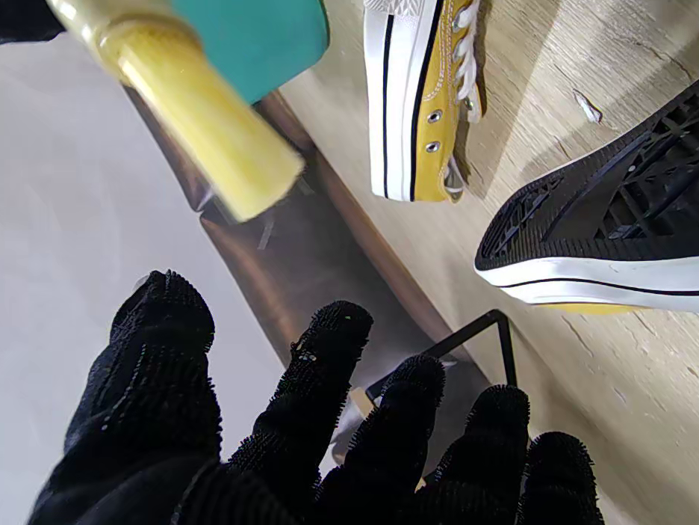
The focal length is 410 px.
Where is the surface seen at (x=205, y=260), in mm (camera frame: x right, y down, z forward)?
(-222, -2, 619)

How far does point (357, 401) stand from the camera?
372mm

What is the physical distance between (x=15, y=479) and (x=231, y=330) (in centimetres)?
32.7

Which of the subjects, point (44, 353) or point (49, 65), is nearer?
point (44, 353)

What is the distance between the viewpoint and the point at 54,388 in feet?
1.743

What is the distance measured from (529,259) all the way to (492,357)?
322 millimetres

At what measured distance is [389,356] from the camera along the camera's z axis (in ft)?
1.810

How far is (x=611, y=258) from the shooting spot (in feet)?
0.408

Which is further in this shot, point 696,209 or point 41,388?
point 41,388

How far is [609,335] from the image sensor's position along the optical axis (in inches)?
10.80

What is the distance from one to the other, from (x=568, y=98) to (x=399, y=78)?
0.086 metres

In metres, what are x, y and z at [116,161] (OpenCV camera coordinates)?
(-0.388, -0.166, 0.663)

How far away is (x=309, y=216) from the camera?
0.650 metres

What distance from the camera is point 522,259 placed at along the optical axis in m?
0.182

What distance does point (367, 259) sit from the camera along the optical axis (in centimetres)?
61.8

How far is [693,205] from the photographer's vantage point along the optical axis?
10.8cm

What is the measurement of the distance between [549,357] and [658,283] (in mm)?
274

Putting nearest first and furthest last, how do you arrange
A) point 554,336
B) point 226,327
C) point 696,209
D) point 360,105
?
point 696,209
point 554,336
point 360,105
point 226,327

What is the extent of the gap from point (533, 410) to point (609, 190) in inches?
14.62

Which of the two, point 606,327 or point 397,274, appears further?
point 397,274

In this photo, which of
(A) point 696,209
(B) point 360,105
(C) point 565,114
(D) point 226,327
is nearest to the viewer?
(A) point 696,209

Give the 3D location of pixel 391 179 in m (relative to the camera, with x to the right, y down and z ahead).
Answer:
(0.031, -0.061, 0.309)

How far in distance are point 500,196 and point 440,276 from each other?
205mm
